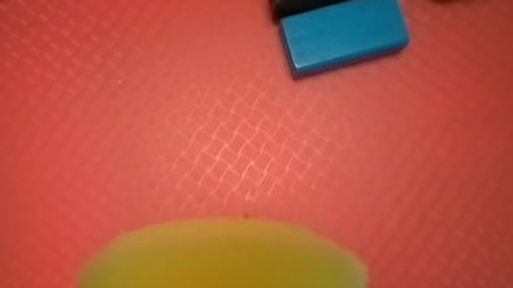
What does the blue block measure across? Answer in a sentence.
I'd say 30 millimetres.

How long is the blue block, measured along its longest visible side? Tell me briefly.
Probably 63 millimetres.

